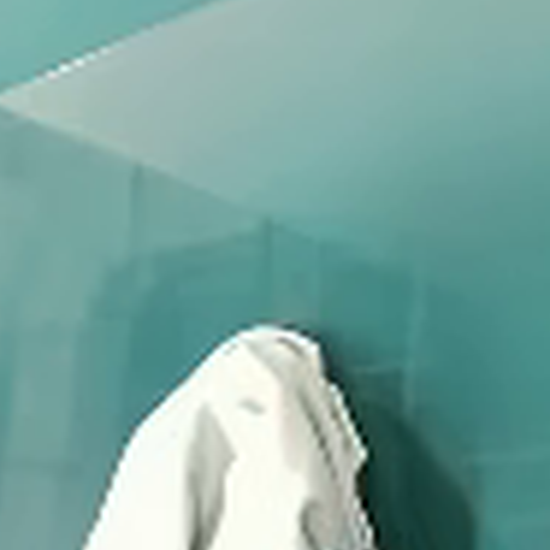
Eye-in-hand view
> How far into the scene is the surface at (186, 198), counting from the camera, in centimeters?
about 67.4 cm
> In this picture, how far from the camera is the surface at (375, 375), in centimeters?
about 55.1 cm
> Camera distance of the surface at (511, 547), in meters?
about 0.482 m
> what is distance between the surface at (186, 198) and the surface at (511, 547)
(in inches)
about 10.6 in
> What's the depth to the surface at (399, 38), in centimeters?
about 59.7 cm
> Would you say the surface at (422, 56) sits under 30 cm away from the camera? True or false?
false
